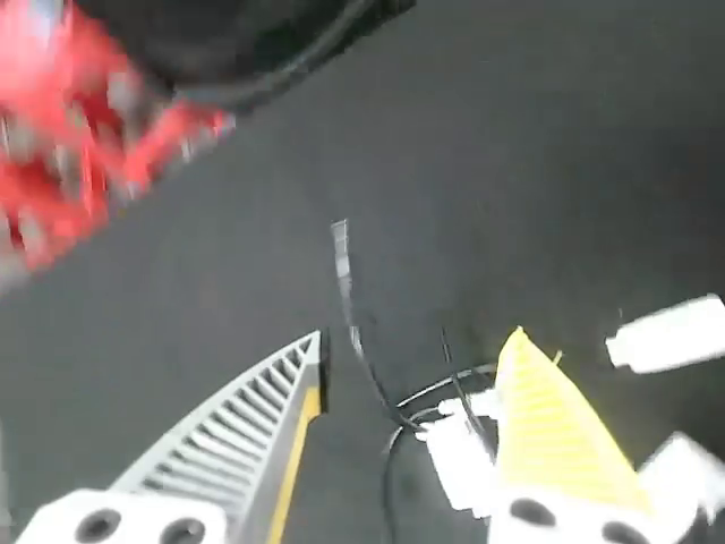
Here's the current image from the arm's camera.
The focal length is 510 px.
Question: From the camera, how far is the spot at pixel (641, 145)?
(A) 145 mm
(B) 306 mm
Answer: B

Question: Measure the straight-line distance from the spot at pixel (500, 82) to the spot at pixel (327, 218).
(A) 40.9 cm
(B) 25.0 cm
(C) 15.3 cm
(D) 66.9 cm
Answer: C

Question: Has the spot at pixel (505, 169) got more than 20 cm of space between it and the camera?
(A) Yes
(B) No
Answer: A

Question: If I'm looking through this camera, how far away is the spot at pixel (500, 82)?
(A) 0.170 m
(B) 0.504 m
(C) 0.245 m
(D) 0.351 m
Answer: D

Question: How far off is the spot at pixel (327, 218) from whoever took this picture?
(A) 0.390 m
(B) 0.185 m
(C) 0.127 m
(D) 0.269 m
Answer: A

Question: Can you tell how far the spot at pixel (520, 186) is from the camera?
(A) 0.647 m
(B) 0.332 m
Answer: B

